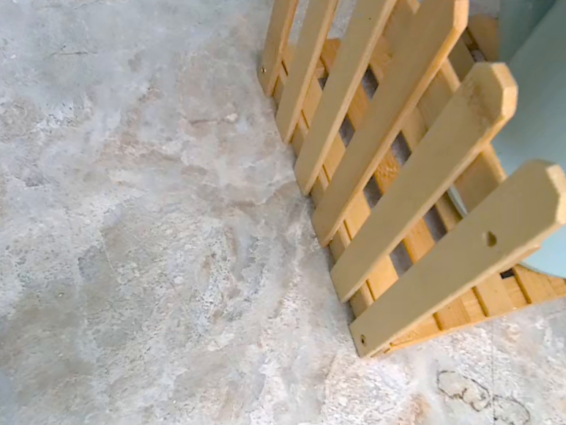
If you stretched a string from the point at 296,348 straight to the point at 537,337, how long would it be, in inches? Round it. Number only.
6
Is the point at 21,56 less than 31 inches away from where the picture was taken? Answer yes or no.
yes
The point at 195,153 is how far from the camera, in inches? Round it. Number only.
13
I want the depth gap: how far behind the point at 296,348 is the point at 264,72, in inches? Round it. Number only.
3
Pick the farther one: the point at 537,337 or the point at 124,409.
point at 537,337
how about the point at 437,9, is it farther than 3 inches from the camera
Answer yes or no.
yes
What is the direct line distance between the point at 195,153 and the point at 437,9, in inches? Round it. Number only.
7
